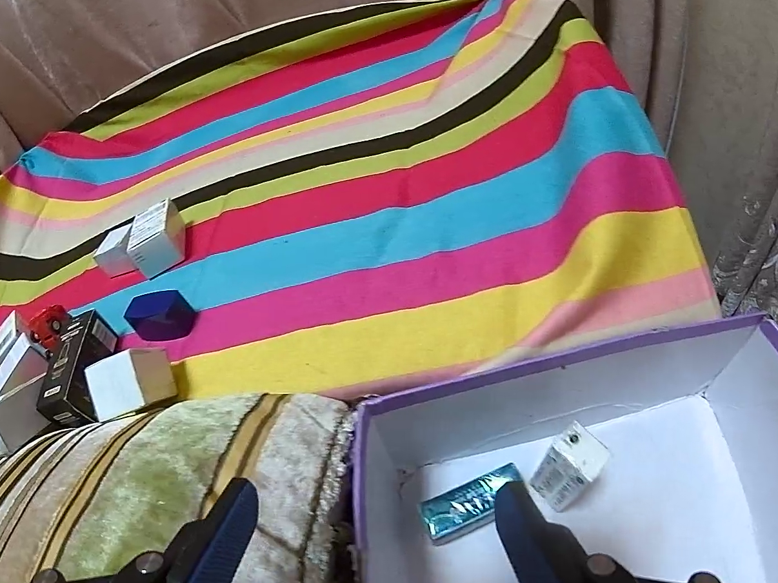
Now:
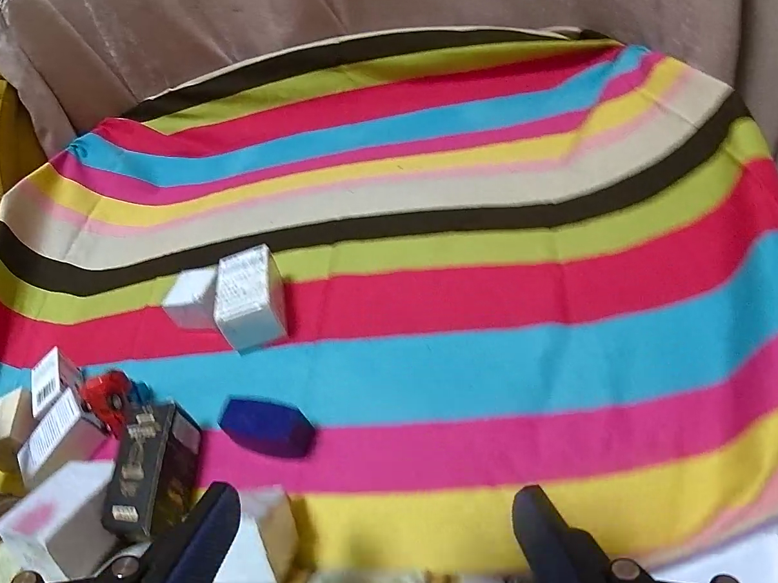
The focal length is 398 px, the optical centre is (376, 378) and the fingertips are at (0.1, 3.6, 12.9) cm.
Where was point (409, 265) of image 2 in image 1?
[281, 193]
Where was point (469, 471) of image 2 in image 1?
[308, 317]
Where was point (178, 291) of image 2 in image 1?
[104, 245]
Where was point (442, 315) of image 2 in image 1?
[301, 220]
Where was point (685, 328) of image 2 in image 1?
[513, 187]
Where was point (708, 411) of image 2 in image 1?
[537, 242]
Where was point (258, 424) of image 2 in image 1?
[148, 307]
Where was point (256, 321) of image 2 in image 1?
[158, 247]
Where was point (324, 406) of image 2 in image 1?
[205, 296]
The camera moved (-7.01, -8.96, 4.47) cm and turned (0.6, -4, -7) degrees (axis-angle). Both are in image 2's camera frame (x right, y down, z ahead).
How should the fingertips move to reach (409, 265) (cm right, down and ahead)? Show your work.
In image 1: (281, 193)
Lens distortion: too large to triangulate
Estimated depth: about 30.1 cm
Right of the camera: about 2.5 cm
Down from the camera: about -8.8 cm
From the fingertips = (right, down, depth) - fingertips = (2.5, -8.8, 30.1) - (0.1, 3.6, 12.9) = (2.4, -12.4, 17.2) cm
Between the fingers? no
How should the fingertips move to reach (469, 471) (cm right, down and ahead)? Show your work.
In image 1: (308, 317)
Lens distortion: small
Without the rotation = (308, 317) rotated by (-0.6, 4, 7) degrees = (344, 316)
Shift in y = 316 - 471 = -155 px
Pixels from centre = 316 - 378 = -62 px
Depth = (focal length * move down - pixels from centre * move ahead) / shift = (398 * (-8.96) - (-62) * 4.47) / (-155) = (-3566.08 - (-277.14)) / (-155) = -3288.94 / (-155) = 21.2 cm
Right of the camera: about 5.1 cm
Down from the camera: about 5.1 cm
From the fingertips = (right, down, depth) - fingertips = (5.1, 5.1, 21.2) - (0.1, 3.6, 12.9) = (5.0, 1.5, 8.3) cm
Between the fingers? no
